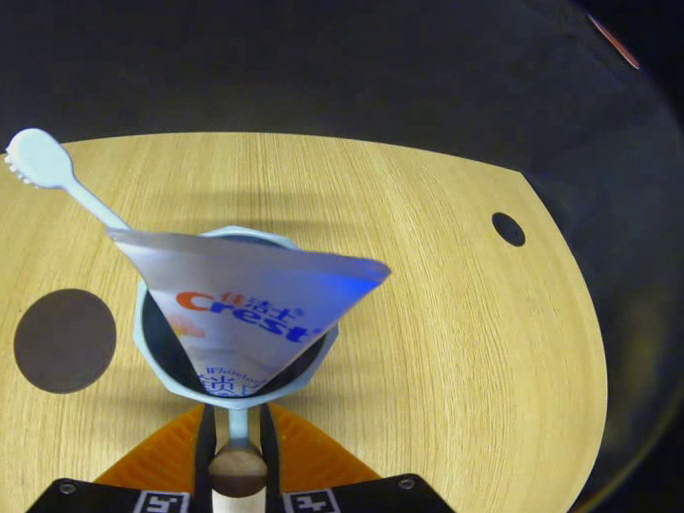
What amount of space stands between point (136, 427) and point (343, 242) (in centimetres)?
22.6

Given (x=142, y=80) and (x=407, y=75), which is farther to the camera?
(x=407, y=75)

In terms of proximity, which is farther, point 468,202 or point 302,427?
point 468,202

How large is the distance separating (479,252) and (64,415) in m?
0.392

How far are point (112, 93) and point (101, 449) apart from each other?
377mm

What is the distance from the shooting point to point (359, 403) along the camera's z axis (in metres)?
0.197

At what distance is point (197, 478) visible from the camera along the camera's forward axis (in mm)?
70

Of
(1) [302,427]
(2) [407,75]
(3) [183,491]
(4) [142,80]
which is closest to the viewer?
(3) [183,491]

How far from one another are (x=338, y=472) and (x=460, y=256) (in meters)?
0.261

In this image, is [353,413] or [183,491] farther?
[353,413]

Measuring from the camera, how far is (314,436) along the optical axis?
0.105 meters

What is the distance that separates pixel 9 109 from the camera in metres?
0.177

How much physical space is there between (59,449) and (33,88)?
1.312 ft

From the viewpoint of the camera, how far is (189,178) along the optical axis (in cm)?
27.8

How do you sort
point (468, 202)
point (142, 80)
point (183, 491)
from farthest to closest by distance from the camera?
1. point (468, 202)
2. point (142, 80)
3. point (183, 491)

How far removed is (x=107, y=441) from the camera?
0.418ft

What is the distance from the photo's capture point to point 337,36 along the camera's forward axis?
0.815 ft

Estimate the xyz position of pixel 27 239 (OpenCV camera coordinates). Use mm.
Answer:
(-274, -23, 182)

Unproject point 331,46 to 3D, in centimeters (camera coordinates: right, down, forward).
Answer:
(1.2, -23.5, 25.9)

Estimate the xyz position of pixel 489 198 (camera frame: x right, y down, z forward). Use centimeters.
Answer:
(20.1, -8.4, 38.7)

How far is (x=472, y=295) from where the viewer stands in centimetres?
27.9

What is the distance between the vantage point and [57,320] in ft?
0.519

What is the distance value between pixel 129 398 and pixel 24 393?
87mm
